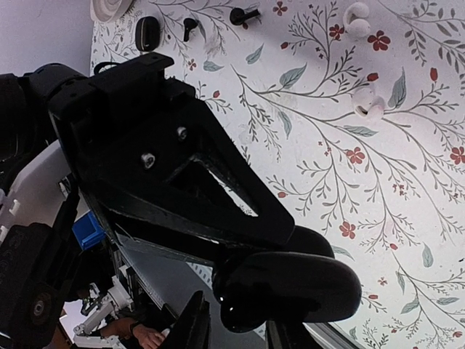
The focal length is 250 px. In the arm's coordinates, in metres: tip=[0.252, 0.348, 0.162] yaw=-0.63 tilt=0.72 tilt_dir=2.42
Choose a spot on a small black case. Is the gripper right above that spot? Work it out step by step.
Small black case: pixel (147, 28)
Going straight down, the gripper lands at: (351, 181)
Gap right in the picture: about -0.266 m
Gap up in the picture: about 0.165 m
Picture right, in the arm's axes = (cos(yaw), sin(yaw)) = (cos(-0.63), sin(-0.63)) = (0.808, -0.589)
Picture up, in the arm's axes = (-sin(yaw), cos(yaw)) = (0.589, 0.808)
Move = gap right * picture right + gap up * picture up = -0.266 * (0.808, -0.589) + 0.165 * (0.589, 0.808) = (-0.118, 0.290) m
Goal = tip + move = (0.252, 0.348) + (-0.118, 0.290) = (0.134, 0.638) m
Length of the move = sqrt((-0.118)^2 + 0.290^2) = 0.313 m
Lined up (within 0.02 m)? 0.313 >= 0.02, so no
